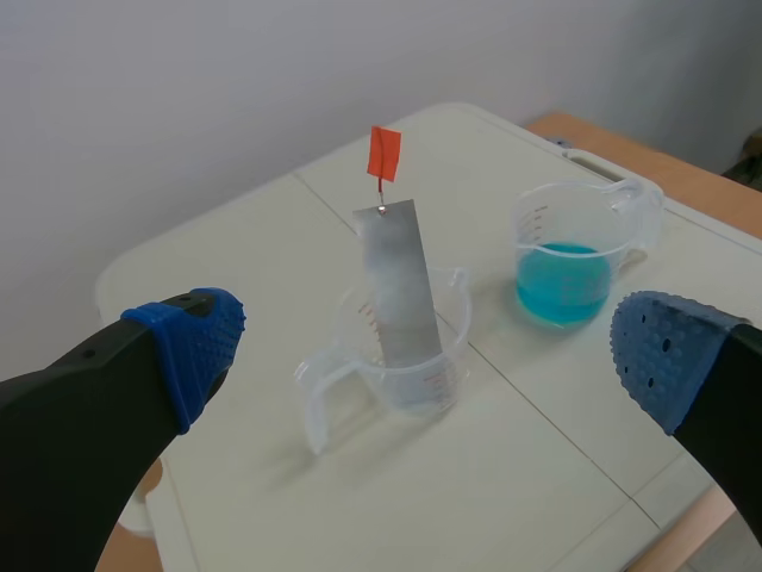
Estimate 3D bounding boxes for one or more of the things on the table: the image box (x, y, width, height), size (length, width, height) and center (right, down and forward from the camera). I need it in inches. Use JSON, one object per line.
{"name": "clear plastic measuring cup", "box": [513, 179, 150, 148], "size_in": [6.4, 3.5, 3.2], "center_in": [7.4, -1.4, 15.4]}

